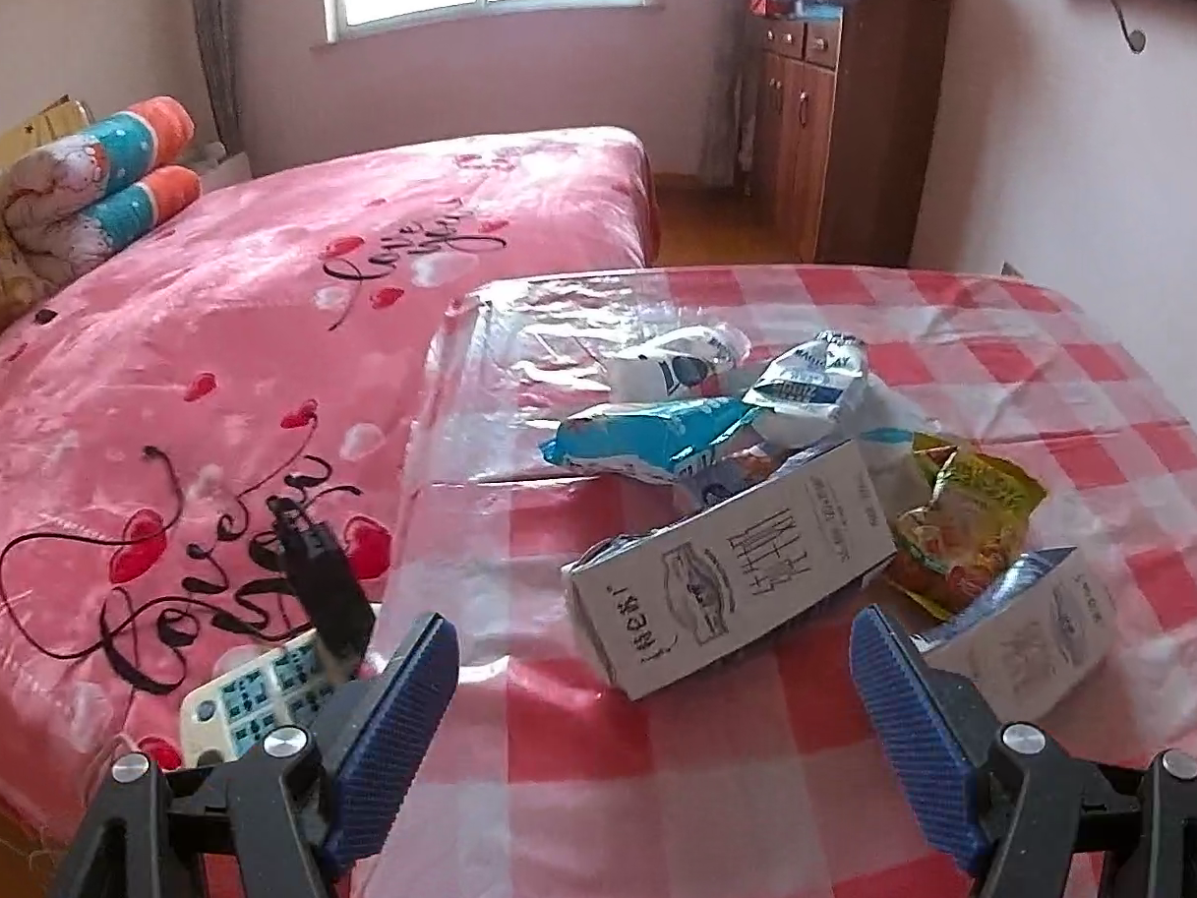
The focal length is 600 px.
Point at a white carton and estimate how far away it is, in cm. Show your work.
Pixel: (730, 574)
Edge pixels: (706, 511), (764, 635)
Size in pixels = sqrt((764 - 706)**2 + (635 - 511)**2) = 137 px
Real size ~ 5.2 cm
Distance = focal length * real size / size in pixels = 600 * 5.2 / 137 = 22.8 cm
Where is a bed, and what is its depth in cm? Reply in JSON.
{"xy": [220, 368], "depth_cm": 61.3}
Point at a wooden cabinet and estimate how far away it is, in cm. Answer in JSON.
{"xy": [848, 122], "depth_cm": 138.4}
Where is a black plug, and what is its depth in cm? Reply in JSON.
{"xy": [324, 574], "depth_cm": 29.1}
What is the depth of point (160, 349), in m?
0.66
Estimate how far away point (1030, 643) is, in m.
0.20
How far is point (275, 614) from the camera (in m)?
0.36
